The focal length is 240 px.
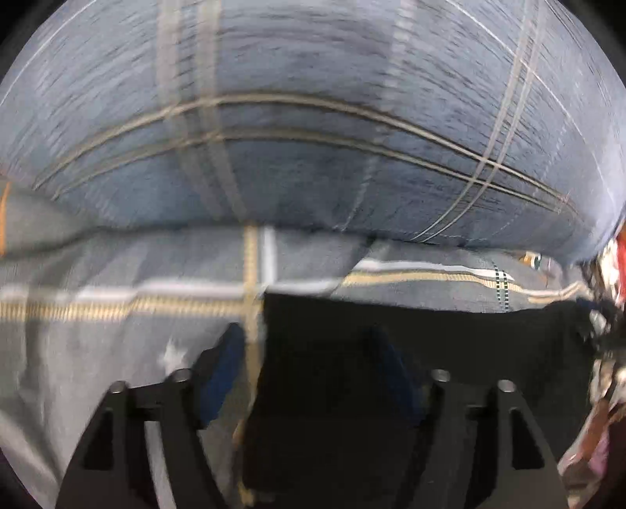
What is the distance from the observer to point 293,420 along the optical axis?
0.10 meters

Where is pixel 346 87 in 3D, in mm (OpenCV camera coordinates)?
(15, -75, 83)

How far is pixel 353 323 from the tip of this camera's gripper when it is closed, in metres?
0.02

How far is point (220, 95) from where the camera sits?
7.8cm

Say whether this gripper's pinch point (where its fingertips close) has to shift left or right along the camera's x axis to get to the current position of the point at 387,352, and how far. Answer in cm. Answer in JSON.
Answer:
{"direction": "right", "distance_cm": 3.3}

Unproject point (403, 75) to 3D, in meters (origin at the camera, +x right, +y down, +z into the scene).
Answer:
(0.041, -0.083, 0.078)

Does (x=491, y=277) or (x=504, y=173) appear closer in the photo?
(x=504, y=173)

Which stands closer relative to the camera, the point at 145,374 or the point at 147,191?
the point at 145,374

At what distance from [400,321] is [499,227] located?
15.2cm

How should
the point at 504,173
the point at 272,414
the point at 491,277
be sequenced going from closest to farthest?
the point at 272,414 → the point at 504,173 → the point at 491,277

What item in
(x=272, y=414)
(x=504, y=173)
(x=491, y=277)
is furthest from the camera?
(x=491, y=277)

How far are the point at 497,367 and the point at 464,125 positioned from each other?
177mm

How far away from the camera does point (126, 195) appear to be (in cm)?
11.1

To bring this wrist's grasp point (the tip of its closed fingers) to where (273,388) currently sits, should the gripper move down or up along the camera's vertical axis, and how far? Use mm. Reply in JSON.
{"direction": "down", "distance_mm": 28}

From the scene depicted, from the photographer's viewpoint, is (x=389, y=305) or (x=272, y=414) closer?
(x=272, y=414)

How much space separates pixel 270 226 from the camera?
0.15m

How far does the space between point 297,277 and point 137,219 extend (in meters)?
0.11

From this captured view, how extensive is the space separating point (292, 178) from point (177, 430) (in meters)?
0.12

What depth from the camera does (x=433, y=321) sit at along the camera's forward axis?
143 millimetres

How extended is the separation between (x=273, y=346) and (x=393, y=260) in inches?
4.06

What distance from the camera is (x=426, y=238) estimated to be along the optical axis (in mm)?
184

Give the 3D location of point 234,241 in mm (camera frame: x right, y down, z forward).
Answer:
(-46, -12, 138)

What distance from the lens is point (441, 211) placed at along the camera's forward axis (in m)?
0.15

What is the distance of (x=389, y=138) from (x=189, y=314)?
13.8 cm

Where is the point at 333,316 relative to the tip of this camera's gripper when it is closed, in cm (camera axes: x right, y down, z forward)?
(1.3, -0.5, 0.0)

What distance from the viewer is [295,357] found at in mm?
117

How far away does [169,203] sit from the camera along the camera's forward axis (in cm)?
12.5
